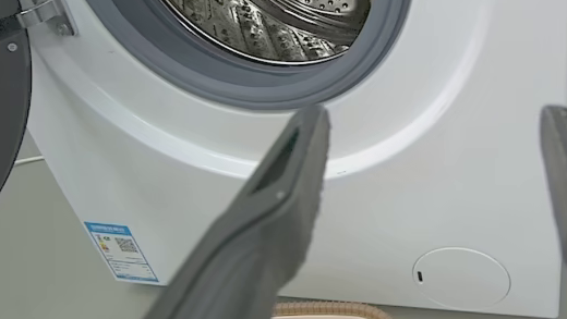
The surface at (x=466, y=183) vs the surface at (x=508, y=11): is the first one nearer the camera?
No
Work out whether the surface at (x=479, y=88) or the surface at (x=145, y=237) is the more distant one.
The surface at (x=145, y=237)
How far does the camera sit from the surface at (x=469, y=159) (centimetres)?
50.9 cm
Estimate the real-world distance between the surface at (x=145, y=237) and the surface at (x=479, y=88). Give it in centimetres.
50.1 cm
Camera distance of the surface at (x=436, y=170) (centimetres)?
53.3 cm
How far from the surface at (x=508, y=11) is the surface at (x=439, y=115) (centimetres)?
12.4 cm
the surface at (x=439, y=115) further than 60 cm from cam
No
